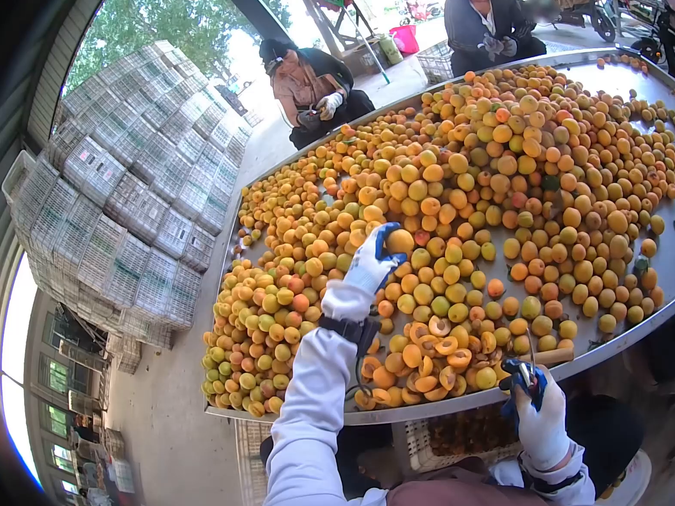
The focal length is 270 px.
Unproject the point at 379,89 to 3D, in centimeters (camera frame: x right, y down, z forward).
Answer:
(32.5, -145.4, 200.6)

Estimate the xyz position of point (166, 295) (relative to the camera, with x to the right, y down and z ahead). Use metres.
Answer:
(-1.312, 0.312, 1.687)

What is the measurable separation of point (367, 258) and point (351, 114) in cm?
99.7

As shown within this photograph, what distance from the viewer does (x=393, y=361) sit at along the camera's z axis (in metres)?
0.481

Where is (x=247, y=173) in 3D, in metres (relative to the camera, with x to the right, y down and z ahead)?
(-0.910, -0.777, 2.458)

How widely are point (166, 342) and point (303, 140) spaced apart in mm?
1972

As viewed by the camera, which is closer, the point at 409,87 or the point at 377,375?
the point at 377,375

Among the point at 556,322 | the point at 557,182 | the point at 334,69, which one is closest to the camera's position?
the point at 556,322

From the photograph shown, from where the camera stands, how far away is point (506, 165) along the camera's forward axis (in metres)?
0.467

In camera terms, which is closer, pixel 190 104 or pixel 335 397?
pixel 335 397

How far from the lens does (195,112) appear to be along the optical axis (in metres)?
2.273

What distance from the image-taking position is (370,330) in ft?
1.388

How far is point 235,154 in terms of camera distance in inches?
110.08

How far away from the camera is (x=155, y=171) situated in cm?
167.7

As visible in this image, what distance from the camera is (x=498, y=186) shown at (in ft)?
1.617

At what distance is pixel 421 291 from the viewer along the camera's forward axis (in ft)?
1.734

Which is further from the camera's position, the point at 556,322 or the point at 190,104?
the point at 190,104

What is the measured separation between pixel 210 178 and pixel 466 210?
7.678 feet

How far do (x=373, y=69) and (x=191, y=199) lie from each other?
203.6 cm

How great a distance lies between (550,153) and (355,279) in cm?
50.7

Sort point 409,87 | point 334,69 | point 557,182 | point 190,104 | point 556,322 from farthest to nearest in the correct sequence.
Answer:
point 190,104
point 409,87
point 334,69
point 557,182
point 556,322

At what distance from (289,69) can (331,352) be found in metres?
1.227

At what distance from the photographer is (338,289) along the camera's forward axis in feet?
1.351
